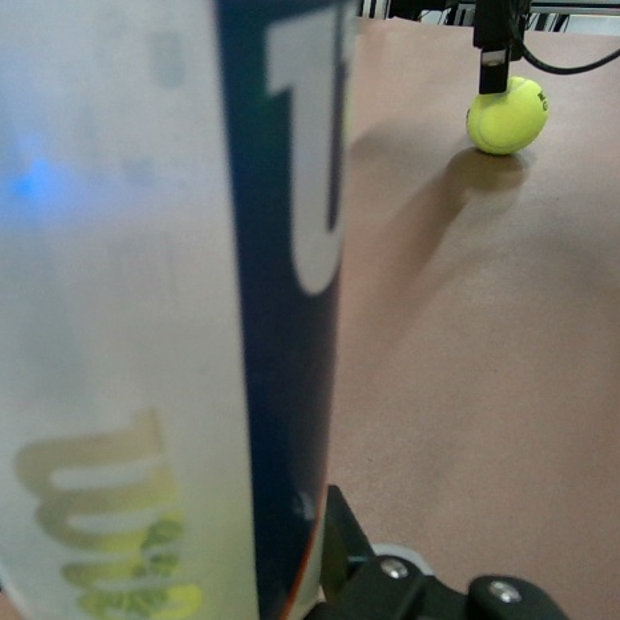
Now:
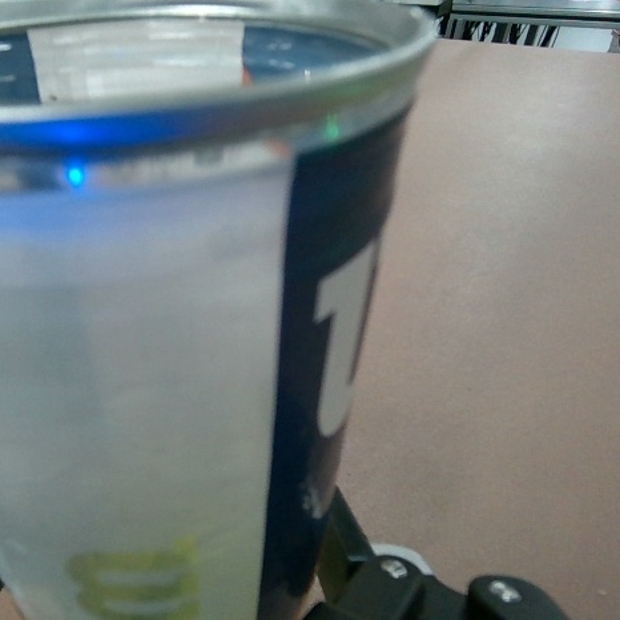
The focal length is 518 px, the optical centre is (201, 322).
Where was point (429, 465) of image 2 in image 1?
[455, 448]
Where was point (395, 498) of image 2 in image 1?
[421, 483]
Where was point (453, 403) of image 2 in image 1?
[478, 386]
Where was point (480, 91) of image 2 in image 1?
hidden
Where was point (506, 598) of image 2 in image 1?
on the gripper
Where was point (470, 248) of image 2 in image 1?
[489, 229]
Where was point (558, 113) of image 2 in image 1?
[574, 95]
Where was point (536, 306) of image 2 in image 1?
[562, 287]
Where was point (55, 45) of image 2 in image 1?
out of view
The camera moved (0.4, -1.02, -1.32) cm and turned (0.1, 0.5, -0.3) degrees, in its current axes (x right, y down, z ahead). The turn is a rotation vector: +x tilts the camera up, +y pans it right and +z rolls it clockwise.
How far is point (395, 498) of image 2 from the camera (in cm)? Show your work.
Match in image 1: (421, 483)
Lens distortion: small
Corrected for the turn = (421, 483) rotated by (-0.1, -0.5, 0.3) degrees = (415, 485)
Shift in x = 415 - 395 = 20 px
Pixels from centre = 415 - 201 = 214 px
Depth = (focal length · move right - pixels from centre · move ahead) / shift = (518 · 0.4 - 214 · (-1.32)) / 20 = (207.2 - (-282.48)) / 20 = 489.68 / 20 = 24.5 cm
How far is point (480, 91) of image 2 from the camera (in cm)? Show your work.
Match in image 1: hidden, so can't triangulate
Depth by eye ≈ 71.7 cm
